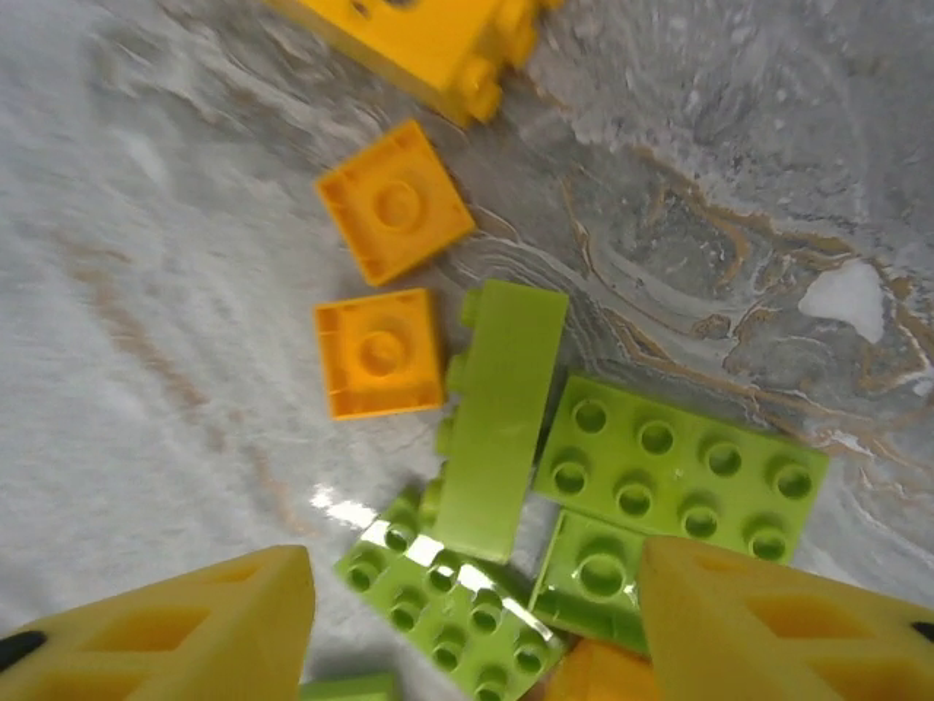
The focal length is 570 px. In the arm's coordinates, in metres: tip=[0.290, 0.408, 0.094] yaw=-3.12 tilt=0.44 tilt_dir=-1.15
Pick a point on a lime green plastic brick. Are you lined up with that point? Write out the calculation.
Lime green plastic brick: pixel (499, 416)
Spot straight below the gripper: (504, 498)
Gap right in the image ≈ -0.001 m
Gap up in the image ≈ 0.019 m
Image right, in the arm's axes = (cos(yaw), sin(yaw)) = (cos(-3.12), sin(-3.12)) = (-1.000, -0.022)
Image up, in the arm's axes = (-sin(yaw), cos(yaw)) = (0.022, -1.000)
Move = gap right × image right + gap up × image up = -0.001 × (-1.000, -0.022) + 0.019 × (0.022, -1.000) = (0.001, -0.019) m
Target = tip + move = (0.290, 0.408) + (0.001, -0.019) = (0.291, 0.389) m
Length of the move = √(0.001² + (-0.019)²) = 0.019 m
Lined up (within 0.02 m)? 0.019 < 0.02, so yes
